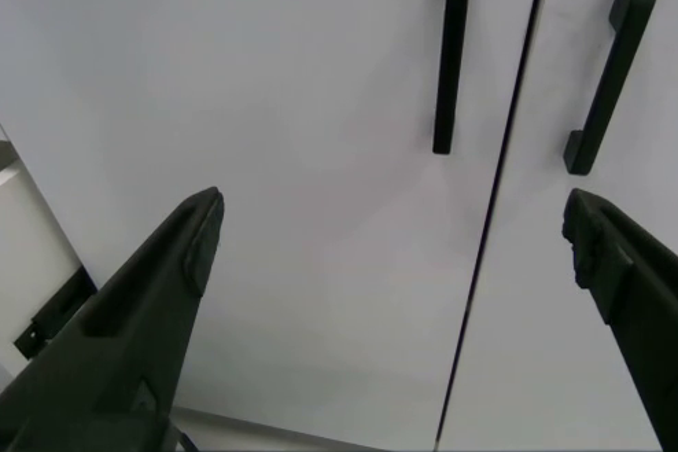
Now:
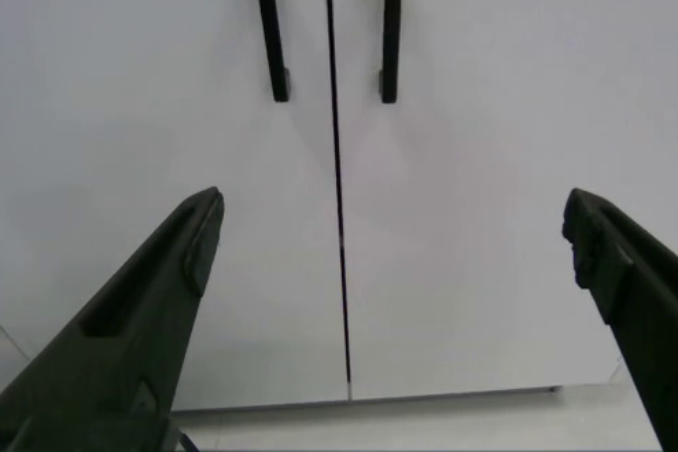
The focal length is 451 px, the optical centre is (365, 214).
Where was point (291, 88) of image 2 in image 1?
[455, 140]
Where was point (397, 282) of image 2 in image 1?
[522, 359]
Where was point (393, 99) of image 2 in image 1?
[584, 172]
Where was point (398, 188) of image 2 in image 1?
[554, 263]
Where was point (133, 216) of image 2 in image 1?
[250, 242]
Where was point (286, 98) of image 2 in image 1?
[447, 151]
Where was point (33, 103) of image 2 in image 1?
[173, 119]
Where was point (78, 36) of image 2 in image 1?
[230, 55]
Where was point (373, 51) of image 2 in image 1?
[570, 106]
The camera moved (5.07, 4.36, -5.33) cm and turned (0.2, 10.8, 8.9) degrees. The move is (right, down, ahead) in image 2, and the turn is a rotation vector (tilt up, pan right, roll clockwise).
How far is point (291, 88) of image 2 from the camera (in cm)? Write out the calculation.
Match in image 1: (455, 140)
Lens distortion: small
Without the rotation = (455, 140) rotated by (-0.2, -10.8, -8.9) degrees = (357, 137)
Parallax in x = 357 - 291 = 66 px
Pixels from centre = 357 - 365 = -8 px
Depth = (focal length * move right - pixels from centre * move ahead) / parallax = (451 * 5.07 - (-8) * (-5.33)) / 66 = (2286.57 - 42.64) / 66 = 2243.93 / 66 = 34.0 cm
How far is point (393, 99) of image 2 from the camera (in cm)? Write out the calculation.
Match in image 1: (584, 172)
Lens distortion: small
Without the rotation = (584, 172) rotated by (-0.2, -10.8, -8.9) degrees = (479, 152)
Parallax in x = 479 - 393 = 86 px
Pixels from centre = 479 - 365 = 114 px
Depth = (focal length * move right - pixels from centre * move ahead) / parallax = (451 * 5.07 - 114 * (-5.33)) / 86 = (2286.57 - (-607.62)) / 86 = 2894.19 / 86 = 33.7 cm
